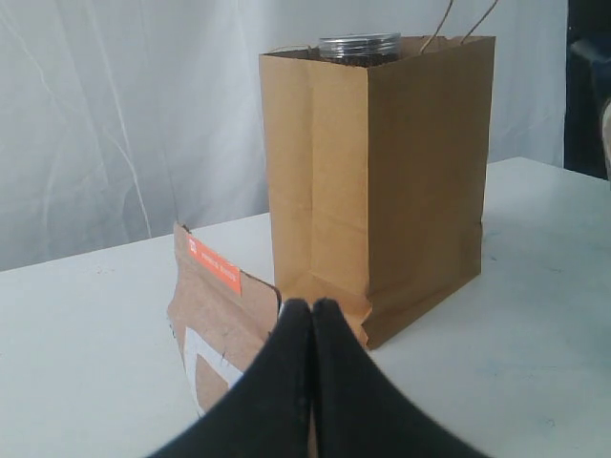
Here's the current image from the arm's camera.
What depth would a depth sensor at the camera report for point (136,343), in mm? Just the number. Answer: 481
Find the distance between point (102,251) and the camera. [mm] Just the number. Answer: 705
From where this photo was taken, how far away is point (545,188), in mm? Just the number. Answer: 840
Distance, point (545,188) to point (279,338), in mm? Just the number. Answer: 865
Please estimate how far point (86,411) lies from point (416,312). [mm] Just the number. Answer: 313
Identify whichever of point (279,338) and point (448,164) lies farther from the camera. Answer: point (448,164)
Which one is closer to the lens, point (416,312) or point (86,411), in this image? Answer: point (86,411)
